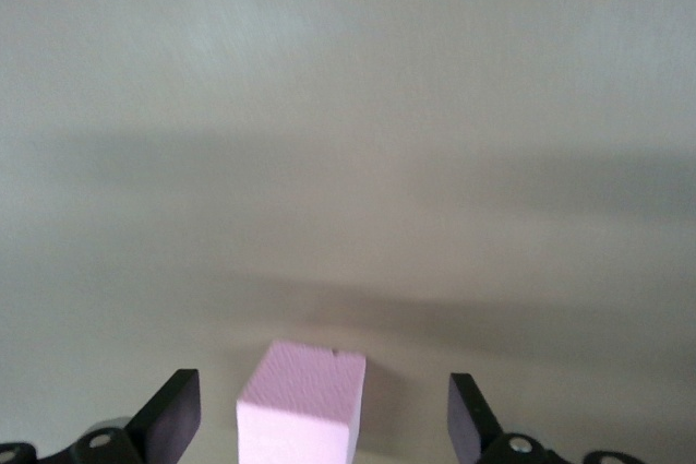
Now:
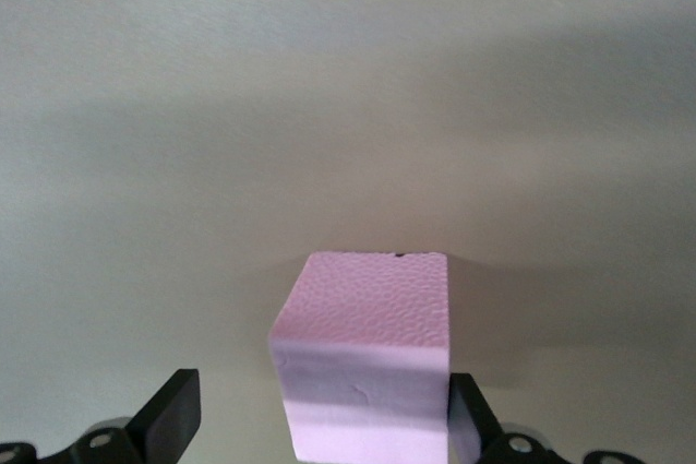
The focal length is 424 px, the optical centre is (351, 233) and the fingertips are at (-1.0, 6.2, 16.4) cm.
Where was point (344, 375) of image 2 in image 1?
[282, 436]
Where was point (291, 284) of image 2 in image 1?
[256, 362]
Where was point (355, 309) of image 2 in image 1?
[297, 389]
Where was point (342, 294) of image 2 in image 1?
[290, 376]
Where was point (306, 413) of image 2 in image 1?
[252, 458]
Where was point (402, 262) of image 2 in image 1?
[335, 357]
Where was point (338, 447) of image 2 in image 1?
out of view
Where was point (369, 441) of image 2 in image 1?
out of view
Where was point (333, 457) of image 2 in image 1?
out of view
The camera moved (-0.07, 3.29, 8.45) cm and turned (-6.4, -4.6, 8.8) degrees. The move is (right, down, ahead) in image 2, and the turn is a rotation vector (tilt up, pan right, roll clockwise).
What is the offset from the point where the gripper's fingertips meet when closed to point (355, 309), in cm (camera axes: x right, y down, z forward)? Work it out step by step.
In image 1: (297, 389)
Lens distortion: small
Without the rotation = (297, 389) rotated by (6.4, 4.6, -8.8) degrees = (352, 340)
Shift in y = 340 − 309 = 31 px
Pixels from centre = 340 − 233 = 107 px
Depth = (focal length × move down − pixels from centre × move ahead) / shift = (424 × 3.29 − 107 × 8.45) / 31 = (1394.96 − 904.15) / 31 = 490.81 / 31 = 15.8 cm
Right of the camera = (x − centre x) × depth / focal length = (355 − 351) × 15.8 / 424 = 0.1 cm
Down from the camera = (y − centre y) × depth / focal length = (309 − 233) × 15.8 / 424 = 2.8 cm
Offset = (right, down, depth) − fingertips = (0.1, 2.8, 15.8) − (-1.0, 6.2, 16.4) = (1.1, -3.4, -0.6) cm
Between the fingers? no
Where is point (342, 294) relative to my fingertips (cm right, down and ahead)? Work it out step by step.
In image 1: (290, 376)
Lens distortion: small
Without the rotation = (290, 376) rotated by (6.4, 4.6, -8.8) degrees = (344, 329)
Shift in y = 329 − 294 = 35 px
Pixels from centre = 329 − 233 = 96 px
Depth = (focal length × move down − pixels from centre × move ahead) / shift = (424 × 3.29 − 96 × 8.45) / 35 = (1394.96 − 811.2) / 35 = 583.76 / 35 = 16.7 cm
Right of the camera = (x − centre x) × depth / focal length = (342 − 351) × 16.7 / 424 = -0.4 cm
Down from the camera = (y − centre y) × depth / focal length = (294 − 233) × 16.7 / 424 = 2.4 cm
Offset = (right, down, depth) − fingertips = (-0.4, 2.4, 16.7) − (-1.0, 6.2, 16.4) = (0.6, -3.8, 0.3) cm
Between the fingers? no
